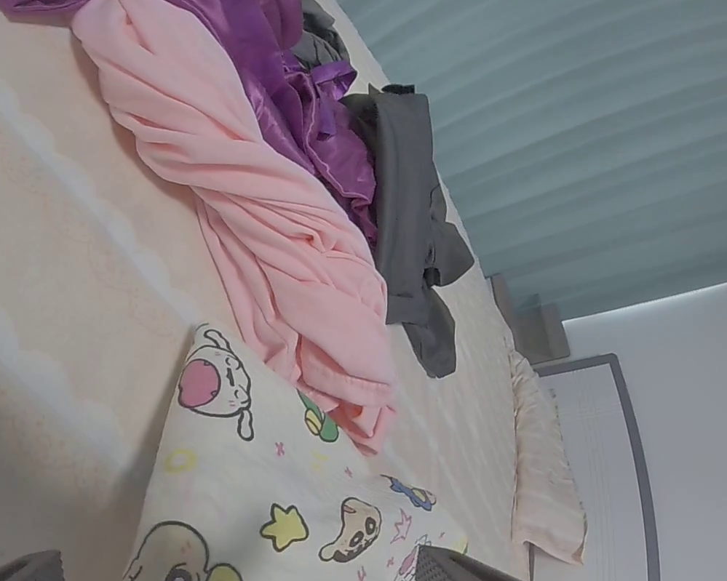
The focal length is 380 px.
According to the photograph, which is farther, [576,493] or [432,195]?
[576,493]

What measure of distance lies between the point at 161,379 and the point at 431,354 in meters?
0.382

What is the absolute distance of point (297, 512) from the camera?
13.8cm

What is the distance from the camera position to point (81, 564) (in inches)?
3.31

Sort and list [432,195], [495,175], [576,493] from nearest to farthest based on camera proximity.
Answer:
[432,195] → [576,493] → [495,175]

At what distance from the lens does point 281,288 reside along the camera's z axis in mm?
208

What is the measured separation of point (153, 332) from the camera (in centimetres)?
15.1

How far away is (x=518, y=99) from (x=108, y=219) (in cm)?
157.9

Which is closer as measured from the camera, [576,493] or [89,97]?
[89,97]

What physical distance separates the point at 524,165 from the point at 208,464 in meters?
1.678

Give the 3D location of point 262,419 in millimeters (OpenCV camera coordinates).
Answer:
(-42, 56, 153)

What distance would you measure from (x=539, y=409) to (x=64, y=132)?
1433mm

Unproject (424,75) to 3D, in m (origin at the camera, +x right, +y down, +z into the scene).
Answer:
(0.259, -0.788, 1.382)

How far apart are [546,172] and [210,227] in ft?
5.352

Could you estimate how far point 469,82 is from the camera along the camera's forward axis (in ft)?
4.531

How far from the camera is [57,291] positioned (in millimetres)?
115

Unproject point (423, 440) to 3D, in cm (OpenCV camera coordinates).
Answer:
(7.4, 16.4, 41.6)

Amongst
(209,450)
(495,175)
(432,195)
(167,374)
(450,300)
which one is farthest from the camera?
(495,175)

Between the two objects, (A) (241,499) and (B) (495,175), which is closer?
(A) (241,499)

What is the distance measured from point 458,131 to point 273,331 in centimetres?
149.7

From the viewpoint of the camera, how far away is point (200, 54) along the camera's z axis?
0.184m

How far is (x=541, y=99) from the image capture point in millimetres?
1376

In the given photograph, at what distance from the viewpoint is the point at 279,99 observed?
0.291 m
